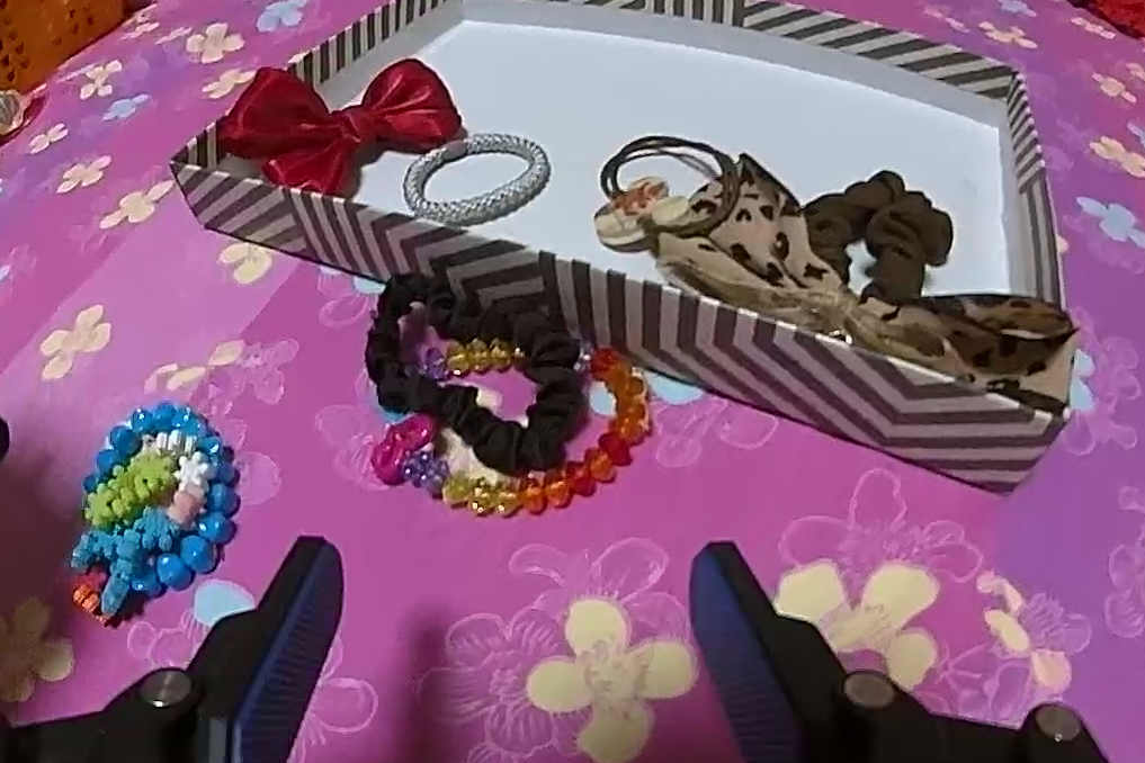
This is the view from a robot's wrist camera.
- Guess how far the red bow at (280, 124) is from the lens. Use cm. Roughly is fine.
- Its depth is about 28 cm.
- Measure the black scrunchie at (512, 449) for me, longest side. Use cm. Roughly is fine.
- Roughly 7 cm at its longest.
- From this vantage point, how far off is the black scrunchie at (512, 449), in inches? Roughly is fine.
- That's 7 in.
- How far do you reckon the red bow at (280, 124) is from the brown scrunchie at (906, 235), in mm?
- Straight line: 250 mm.
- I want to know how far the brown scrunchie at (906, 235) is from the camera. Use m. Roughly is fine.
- It's 0.19 m away.
